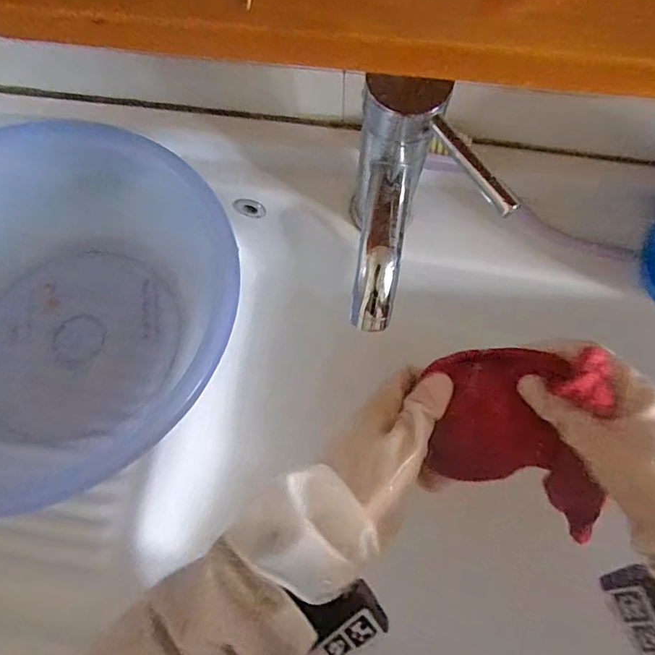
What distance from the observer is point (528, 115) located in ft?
1.523

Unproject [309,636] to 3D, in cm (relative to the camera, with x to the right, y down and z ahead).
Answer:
(-1.0, 16.7, 28.8)

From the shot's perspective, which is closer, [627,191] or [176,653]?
[176,653]

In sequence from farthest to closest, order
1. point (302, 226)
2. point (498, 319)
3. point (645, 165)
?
point (302, 226)
point (498, 319)
point (645, 165)

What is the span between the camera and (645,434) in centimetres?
29.6

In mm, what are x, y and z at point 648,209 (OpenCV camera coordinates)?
(284, -105, 444)

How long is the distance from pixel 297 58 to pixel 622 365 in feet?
0.869

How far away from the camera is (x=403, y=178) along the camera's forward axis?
0.334m

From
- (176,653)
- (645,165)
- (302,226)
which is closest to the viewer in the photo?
(176,653)

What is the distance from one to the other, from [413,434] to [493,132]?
316mm

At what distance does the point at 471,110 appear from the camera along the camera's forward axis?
18.48 inches

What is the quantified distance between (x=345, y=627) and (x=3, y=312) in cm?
41.3

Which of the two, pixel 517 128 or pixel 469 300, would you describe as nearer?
pixel 517 128

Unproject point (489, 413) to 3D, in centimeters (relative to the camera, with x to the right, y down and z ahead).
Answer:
(10.9, 5.8, 34.9)

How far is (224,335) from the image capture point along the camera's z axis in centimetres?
38.3

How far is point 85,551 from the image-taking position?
41.5cm

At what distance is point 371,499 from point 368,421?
0.047 meters

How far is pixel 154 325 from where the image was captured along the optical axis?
0.505m

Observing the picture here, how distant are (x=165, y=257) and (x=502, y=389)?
337 millimetres

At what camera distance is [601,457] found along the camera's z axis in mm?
310

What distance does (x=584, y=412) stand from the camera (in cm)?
31.7

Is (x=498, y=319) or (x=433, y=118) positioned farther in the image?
(x=498, y=319)

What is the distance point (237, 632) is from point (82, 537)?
0.198 m
